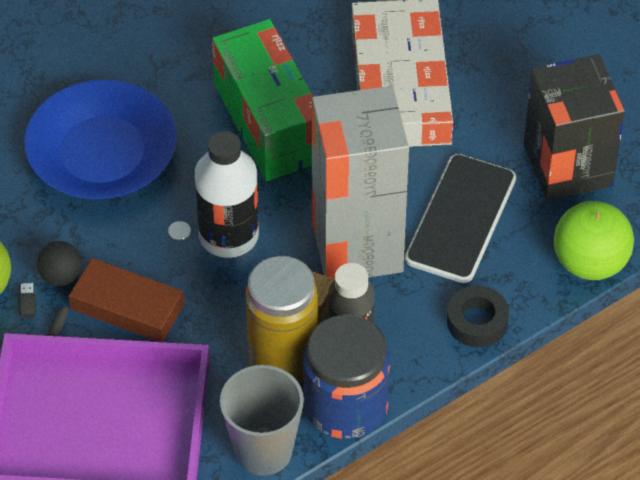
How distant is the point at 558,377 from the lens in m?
3.226

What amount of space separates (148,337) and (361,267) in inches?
8.56

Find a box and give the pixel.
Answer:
(359, 180)

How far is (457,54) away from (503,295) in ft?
0.985

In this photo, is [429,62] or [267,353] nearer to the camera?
[267,353]

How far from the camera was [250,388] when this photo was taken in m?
2.252

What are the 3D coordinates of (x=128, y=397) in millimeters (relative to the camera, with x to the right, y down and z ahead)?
(-176, 145, 2315)

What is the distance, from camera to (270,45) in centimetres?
247.2

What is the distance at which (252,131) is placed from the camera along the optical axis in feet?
8.029

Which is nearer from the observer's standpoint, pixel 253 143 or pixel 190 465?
pixel 190 465

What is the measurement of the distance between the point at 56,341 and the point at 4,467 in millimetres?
130

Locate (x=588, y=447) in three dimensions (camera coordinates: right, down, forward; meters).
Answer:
(0.338, 0.261, 3.165)

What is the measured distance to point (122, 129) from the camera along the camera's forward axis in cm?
249.8

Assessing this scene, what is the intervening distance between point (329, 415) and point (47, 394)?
266mm

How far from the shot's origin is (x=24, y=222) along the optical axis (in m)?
2.436

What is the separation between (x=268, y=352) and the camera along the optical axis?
2273 mm

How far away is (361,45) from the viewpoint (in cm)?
251.8
